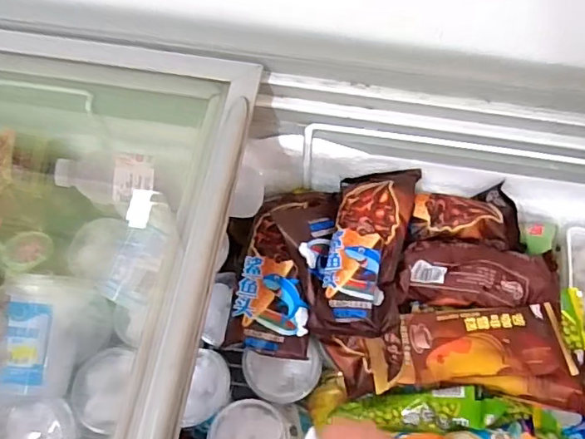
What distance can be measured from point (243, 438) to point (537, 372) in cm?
31.2

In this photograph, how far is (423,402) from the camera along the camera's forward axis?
1.777ft

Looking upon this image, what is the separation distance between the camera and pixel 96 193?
633 mm

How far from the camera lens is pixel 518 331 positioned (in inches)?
21.85

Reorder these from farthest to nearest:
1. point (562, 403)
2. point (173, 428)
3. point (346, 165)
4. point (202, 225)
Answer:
point (346, 165) > point (562, 403) > point (202, 225) > point (173, 428)

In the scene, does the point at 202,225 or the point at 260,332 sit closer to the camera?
the point at 202,225

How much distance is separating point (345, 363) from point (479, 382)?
0.134 meters

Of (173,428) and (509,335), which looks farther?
(509,335)

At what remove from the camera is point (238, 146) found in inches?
21.25

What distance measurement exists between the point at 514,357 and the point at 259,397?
269mm

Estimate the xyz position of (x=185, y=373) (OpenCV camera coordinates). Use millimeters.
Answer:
(-84, 121, 423)

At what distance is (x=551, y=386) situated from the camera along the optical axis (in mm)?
548

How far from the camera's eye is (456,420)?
53.1 centimetres

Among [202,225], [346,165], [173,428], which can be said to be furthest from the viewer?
[346,165]

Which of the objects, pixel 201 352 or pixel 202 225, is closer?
pixel 202 225

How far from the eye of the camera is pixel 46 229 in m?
0.658

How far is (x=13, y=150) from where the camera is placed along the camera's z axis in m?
0.593

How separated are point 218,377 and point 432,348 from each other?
0.755ft

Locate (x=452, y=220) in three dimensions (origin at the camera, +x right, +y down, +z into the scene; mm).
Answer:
(180, 1, 607)

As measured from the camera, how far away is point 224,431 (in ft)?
1.858

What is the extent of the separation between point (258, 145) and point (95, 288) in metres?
0.245

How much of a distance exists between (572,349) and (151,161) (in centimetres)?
50.8

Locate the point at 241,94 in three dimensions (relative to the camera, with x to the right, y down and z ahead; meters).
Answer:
(-0.054, -0.132, 0.570)
